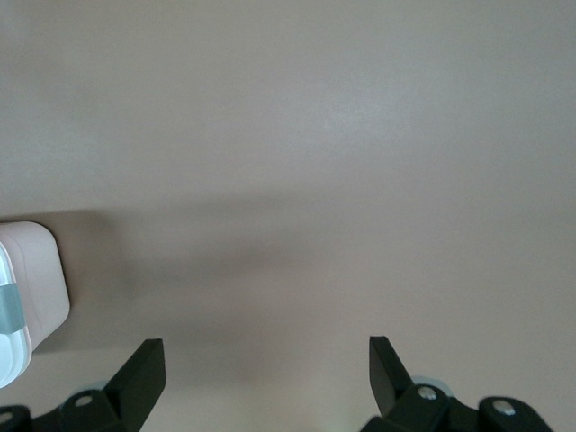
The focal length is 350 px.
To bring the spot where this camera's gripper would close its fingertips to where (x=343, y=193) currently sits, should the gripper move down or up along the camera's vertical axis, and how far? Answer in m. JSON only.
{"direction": "up", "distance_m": 0.098}

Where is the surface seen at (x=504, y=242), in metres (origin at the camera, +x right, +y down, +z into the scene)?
(0.361, 0.042, 0.582)

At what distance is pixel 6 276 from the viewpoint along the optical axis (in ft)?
1.52

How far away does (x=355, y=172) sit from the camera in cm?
56.9

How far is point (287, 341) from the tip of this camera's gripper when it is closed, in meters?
0.49

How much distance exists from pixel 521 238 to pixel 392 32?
0.40m

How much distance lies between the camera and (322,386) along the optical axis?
0.64m

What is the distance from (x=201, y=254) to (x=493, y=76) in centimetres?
55.1

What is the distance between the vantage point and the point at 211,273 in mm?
608

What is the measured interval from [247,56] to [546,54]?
1.498 feet

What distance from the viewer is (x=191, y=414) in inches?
26.06

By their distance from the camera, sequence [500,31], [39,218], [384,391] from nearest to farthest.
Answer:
[384,391]
[500,31]
[39,218]

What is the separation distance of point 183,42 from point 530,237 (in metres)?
0.65

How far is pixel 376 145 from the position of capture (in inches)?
22.03

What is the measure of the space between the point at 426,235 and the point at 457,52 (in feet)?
0.95

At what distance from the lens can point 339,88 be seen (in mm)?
545

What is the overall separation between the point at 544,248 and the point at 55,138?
0.84 m

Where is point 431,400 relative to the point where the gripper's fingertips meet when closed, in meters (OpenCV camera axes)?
(0.052, -0.007, -0.064)

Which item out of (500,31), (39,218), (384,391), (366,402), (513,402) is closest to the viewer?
(513,402)

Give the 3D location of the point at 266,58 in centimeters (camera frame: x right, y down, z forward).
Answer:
(-3.6, -24.7, 54.0)

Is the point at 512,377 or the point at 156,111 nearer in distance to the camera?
the point at 156,111

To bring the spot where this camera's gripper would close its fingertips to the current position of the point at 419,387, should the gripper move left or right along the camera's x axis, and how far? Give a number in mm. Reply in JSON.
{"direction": "right", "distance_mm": 52}

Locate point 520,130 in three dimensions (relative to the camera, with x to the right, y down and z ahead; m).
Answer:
(0.366, -0.139, 0.547)

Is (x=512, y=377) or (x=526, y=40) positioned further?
(x=512, y=377)

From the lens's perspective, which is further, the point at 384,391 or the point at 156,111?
the point at 156,111

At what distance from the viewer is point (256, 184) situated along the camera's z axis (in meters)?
0.58

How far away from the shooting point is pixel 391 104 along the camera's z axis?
54.7cm
